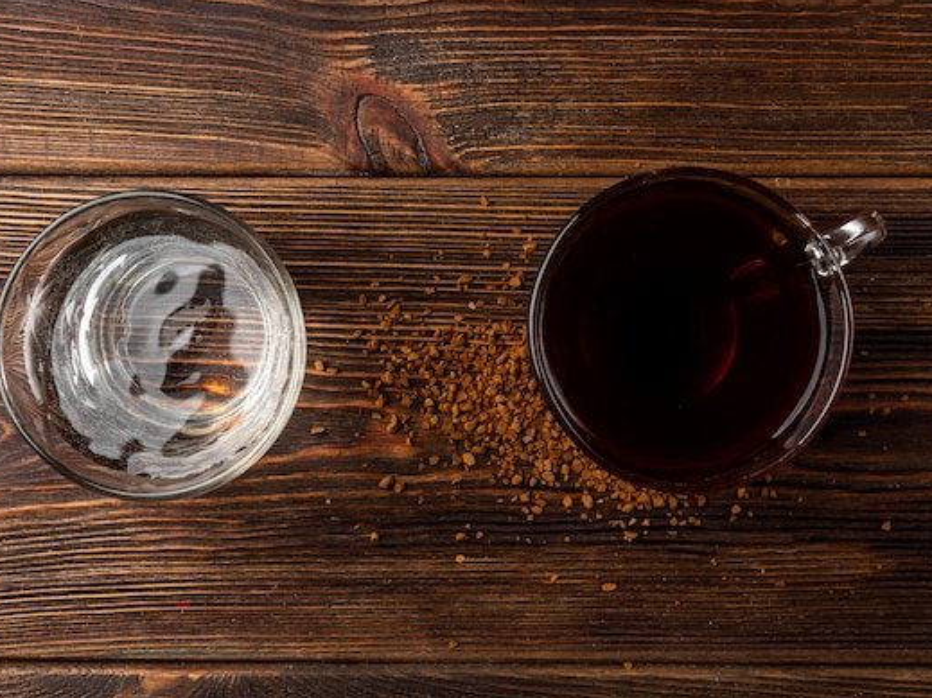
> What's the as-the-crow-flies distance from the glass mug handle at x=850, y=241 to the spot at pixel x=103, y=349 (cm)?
21.4 centimeters
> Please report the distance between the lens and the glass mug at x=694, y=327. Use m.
0.429 meters
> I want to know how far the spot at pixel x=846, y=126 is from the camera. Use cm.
46.2 centimeters
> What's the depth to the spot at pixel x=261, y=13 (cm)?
46.2 centimeters
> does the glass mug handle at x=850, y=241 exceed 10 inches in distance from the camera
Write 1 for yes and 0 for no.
1
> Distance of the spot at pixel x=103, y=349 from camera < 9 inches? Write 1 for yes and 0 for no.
0
